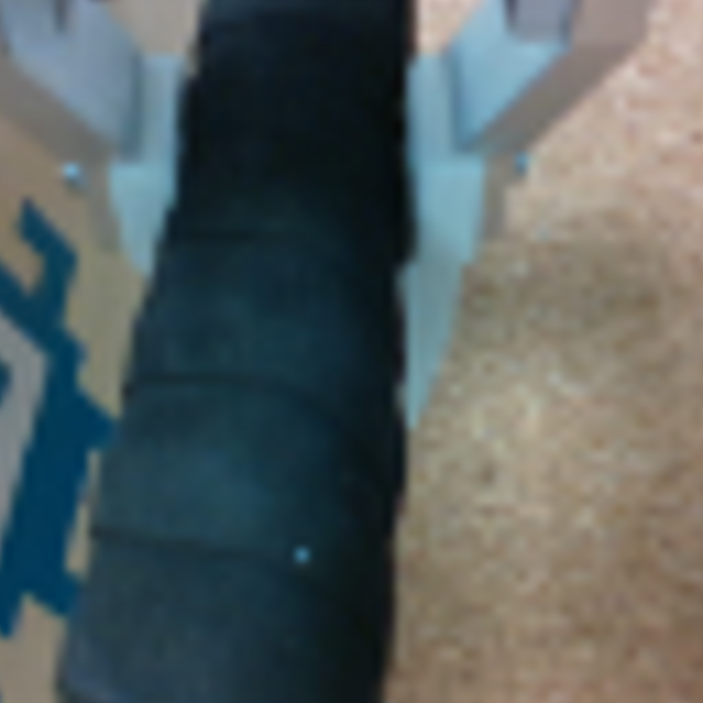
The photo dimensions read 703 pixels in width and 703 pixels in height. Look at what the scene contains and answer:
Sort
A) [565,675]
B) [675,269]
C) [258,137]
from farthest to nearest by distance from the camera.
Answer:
[675,269] > [565,675] > [258,137]

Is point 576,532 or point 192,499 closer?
point 192,499

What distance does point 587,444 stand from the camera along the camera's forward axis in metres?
0.279

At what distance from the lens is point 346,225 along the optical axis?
0.481ft

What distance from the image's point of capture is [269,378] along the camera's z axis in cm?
12.9

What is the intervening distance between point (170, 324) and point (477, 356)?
0.176 meters

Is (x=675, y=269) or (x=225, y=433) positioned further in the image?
(x=675, y=269)

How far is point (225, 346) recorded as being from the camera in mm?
133

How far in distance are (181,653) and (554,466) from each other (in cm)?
17.8

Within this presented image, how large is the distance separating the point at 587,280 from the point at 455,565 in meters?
0.085

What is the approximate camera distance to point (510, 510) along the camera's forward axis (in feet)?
0.907

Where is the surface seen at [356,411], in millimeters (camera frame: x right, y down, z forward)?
(1, 7, 133)

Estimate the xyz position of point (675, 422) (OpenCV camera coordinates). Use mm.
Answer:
(76, 17, 273)

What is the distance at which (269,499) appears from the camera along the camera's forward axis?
0.122m

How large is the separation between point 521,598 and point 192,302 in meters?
0.151

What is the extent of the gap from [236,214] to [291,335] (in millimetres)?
21

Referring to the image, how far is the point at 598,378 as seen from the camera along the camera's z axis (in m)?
0.288

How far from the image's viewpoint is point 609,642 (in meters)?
0.250

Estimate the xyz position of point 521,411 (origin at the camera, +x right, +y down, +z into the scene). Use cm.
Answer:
(4.3, 1.5, 29.1)

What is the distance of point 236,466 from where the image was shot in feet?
0.405

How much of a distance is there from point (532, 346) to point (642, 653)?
0.284ft

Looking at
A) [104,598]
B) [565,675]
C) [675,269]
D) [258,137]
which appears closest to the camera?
[104,598]

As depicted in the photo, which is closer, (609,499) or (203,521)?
(203,521)
